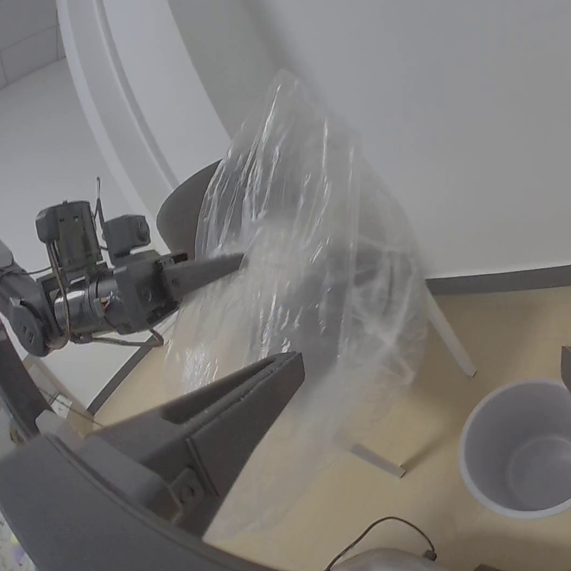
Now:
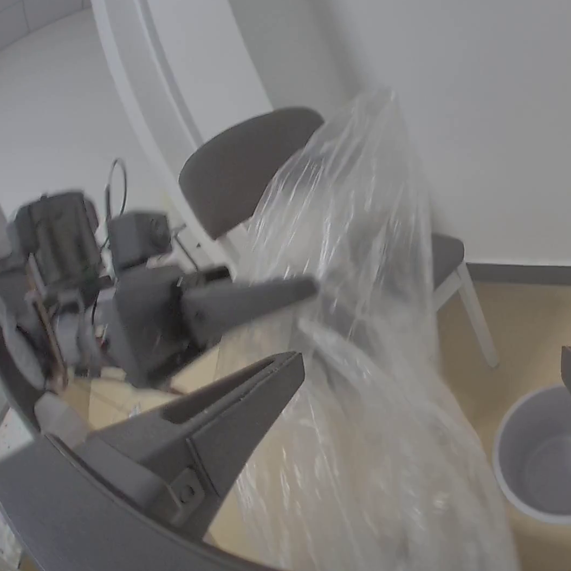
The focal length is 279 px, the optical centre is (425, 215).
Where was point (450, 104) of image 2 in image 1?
[399, 127]
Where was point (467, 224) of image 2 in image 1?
[432, 237]
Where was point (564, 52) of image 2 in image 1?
[496, 65]
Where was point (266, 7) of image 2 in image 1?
[223, 53]
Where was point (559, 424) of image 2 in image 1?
[531, 423]
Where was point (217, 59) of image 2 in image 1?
[183, 104]
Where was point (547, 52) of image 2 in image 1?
[480, 68]
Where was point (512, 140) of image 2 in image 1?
[460, 154]
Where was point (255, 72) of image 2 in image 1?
[217, 115]
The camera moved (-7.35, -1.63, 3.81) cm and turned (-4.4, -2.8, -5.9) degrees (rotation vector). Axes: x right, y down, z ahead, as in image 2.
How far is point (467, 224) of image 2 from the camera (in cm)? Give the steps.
Match in image 1: (432, 237)
Lens distortion: small
With the camera's turn undone = (432, 237) rotated by (4.4, 2.8, 5.9) degrees = (444, 217)
Shift in x = 444 - 467 = -23 px
Pixels from centre = 444 - 425 = 19 px
Depth = (focal length * move right - pixels from centre * move ahead) / shift = (279 * (-7.35) - 19 * 3.81) / (-23) = (-2050.65 - 72.39) / (-23) = -2123.04 / (-23) = 92.3 cm
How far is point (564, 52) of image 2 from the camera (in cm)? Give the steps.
Match in image 1: (496, 65)
Lens distortion: too large to triangulate
Depth ~ 51.8 cm
